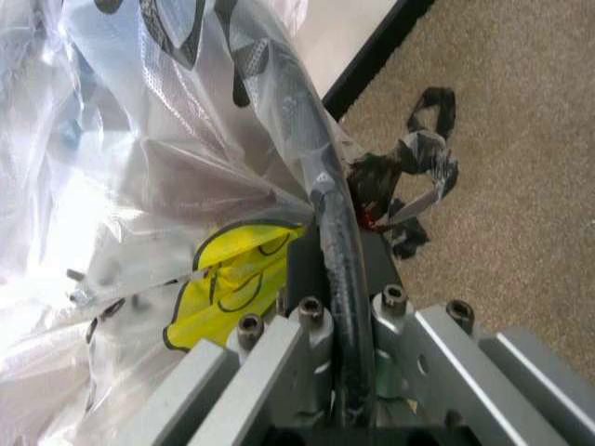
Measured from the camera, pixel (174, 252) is 138 millimeters away.
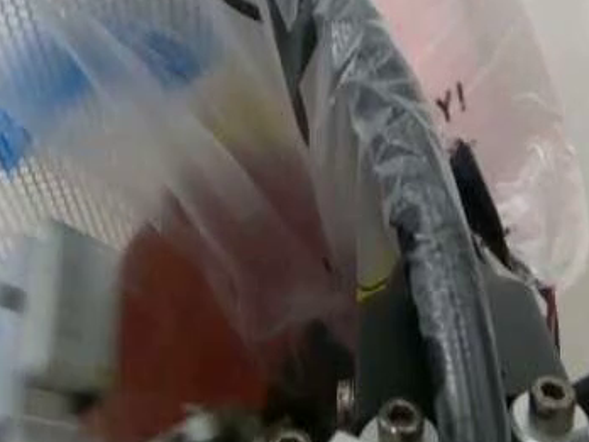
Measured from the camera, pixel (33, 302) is 170 millimeters away.
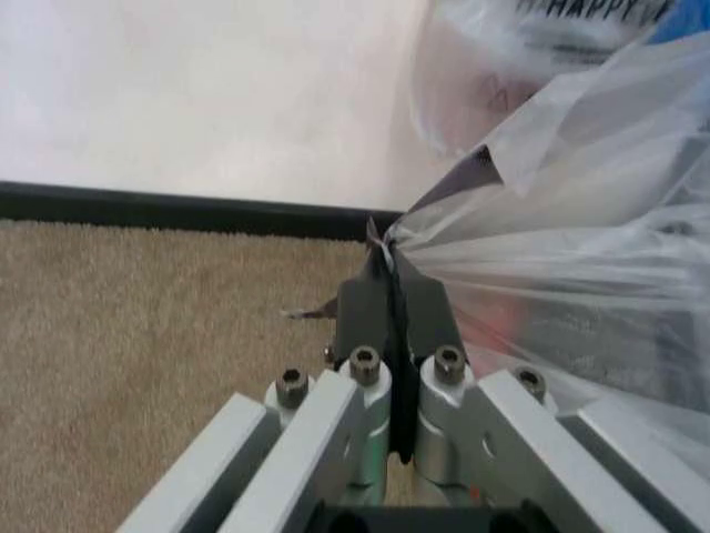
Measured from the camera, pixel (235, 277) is 469 millimeters away.
